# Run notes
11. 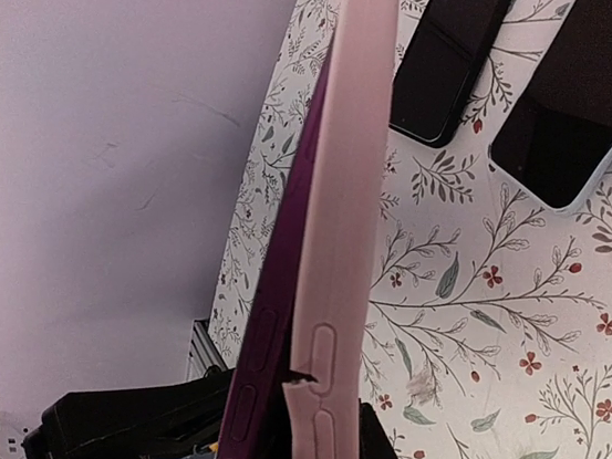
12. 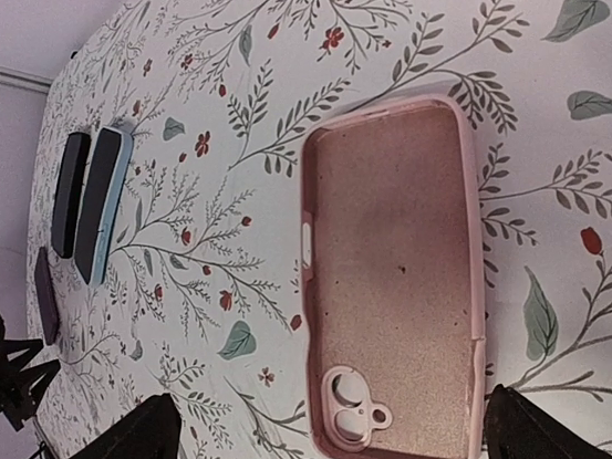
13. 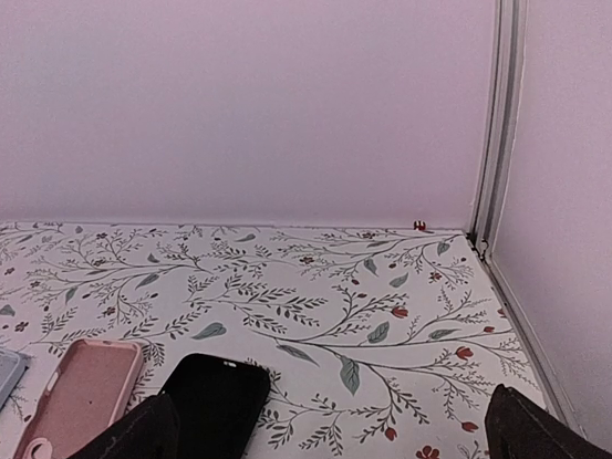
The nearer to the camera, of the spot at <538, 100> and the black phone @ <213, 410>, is the black phone @ <213, 410>.
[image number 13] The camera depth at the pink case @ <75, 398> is 0.240 meters.
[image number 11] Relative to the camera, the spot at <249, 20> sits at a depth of 0.549 meters.
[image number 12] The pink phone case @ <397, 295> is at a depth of 0.141 meters.
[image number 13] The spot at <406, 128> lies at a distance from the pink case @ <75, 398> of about 0.456 meters.
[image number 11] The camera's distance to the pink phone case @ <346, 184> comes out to 0.061 meters.
